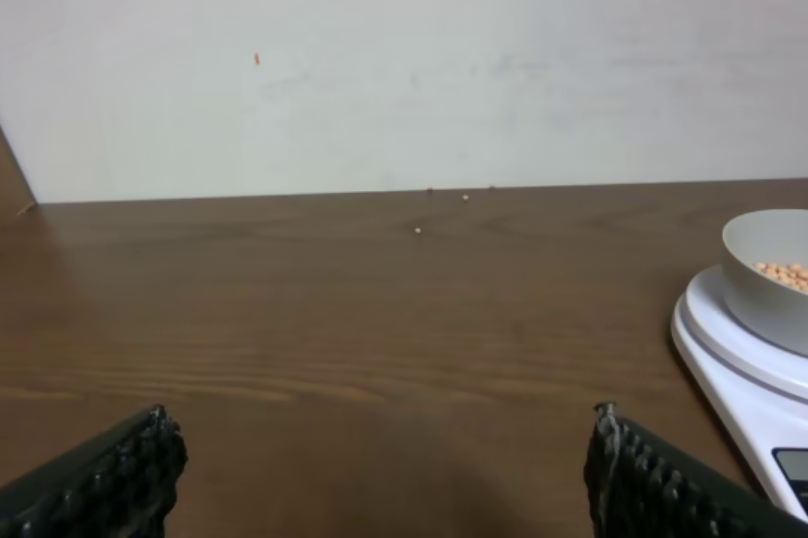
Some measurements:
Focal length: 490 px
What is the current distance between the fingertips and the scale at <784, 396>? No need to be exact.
28 cm.
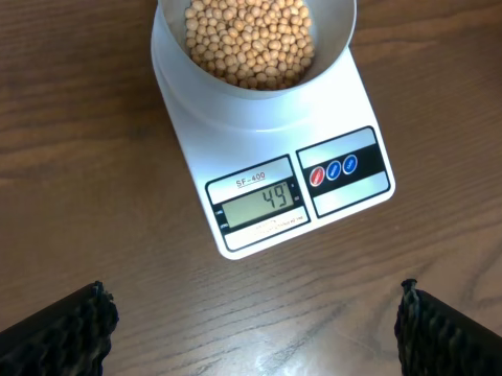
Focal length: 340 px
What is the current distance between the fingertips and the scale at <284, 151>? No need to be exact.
18 cm.
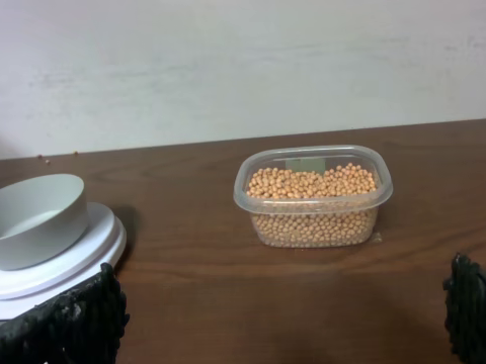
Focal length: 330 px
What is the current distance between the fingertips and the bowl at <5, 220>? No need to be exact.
40 cm.
